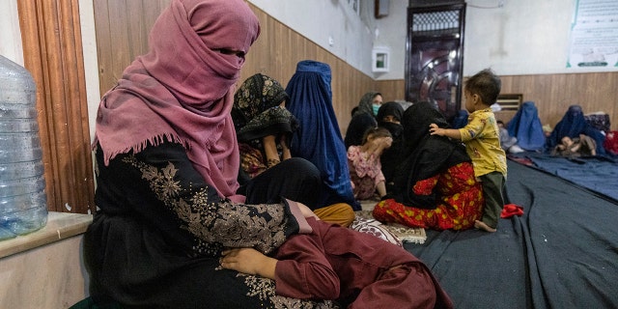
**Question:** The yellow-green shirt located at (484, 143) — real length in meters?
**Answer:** ~0.36 metres.

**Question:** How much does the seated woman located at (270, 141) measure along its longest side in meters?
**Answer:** ~0.79 metres.

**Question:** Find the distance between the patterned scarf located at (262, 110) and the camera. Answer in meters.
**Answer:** ~2.26 metres.

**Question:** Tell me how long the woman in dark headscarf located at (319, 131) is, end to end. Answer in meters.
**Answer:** ~0.86 metres.

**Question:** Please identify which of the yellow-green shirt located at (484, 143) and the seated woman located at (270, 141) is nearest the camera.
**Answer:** The seated woman.

